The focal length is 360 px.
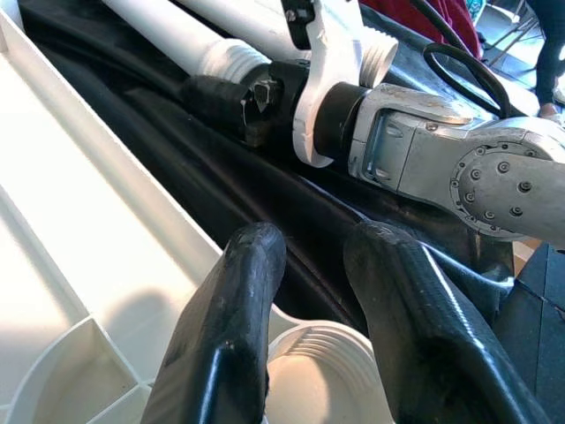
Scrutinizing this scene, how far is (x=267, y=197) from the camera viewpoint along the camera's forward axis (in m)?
0.205

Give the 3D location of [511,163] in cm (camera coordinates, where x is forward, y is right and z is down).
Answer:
(15.9, 10.1, -2.1)

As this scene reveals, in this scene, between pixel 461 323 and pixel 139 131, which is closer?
pixel 461 323

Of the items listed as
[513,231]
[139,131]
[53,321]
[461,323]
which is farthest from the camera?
[139,131]

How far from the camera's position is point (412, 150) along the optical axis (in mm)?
186

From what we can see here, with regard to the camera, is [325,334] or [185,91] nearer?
[325,334]

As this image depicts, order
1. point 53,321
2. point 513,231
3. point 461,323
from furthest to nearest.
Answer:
point 513,231 > point 53,321 > point 461,323

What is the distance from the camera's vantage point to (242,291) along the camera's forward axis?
0.219 ft

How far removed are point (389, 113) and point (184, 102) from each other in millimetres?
131

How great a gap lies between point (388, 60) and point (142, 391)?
0.252m

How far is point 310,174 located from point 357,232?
0.138 metres

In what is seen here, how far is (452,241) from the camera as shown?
0.750ft

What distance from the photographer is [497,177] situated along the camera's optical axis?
164mm

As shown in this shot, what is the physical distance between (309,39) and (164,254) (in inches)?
5.29

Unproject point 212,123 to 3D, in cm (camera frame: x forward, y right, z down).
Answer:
(22.7, -4.7, -5.6)

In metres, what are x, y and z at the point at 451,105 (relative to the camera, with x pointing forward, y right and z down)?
(0.181, 0.084, -0.054)

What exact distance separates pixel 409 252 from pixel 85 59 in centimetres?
26.1

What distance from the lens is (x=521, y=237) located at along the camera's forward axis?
0.169 metres

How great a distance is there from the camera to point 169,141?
0.700 ft

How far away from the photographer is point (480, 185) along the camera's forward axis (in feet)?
0.558

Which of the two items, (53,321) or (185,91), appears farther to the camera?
(185,91)

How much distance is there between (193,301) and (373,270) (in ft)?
0.127

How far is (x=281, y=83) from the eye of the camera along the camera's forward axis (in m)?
0.208
